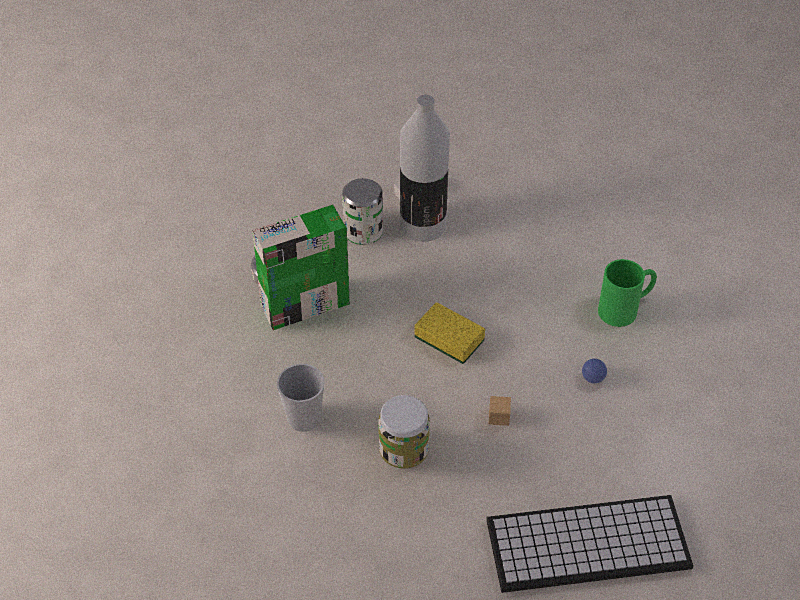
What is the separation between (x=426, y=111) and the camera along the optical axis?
2.348m

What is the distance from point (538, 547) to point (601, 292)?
0.513 meters

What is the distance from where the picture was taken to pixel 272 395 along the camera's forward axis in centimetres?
232.2

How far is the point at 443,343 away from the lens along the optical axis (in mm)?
2361

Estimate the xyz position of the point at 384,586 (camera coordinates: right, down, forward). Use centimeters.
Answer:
(-2.4, 44.0, 208.7)

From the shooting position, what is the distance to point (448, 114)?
278.8 cm

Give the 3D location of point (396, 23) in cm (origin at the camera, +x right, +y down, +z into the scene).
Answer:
(-0.8, -60.6, 298.0)

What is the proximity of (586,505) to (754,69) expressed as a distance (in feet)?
3.865

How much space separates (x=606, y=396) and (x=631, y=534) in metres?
0.279

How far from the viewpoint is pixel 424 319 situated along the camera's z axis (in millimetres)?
2390

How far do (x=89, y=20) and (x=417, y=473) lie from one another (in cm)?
137.6

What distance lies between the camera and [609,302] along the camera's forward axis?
238.6 cm

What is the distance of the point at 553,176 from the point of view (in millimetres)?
2671

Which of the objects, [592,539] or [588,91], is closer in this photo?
[592,539]

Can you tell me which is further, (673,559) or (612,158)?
(612,158)

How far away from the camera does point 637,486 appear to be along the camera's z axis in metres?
2.205

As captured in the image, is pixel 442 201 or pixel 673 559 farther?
pixel 442 201
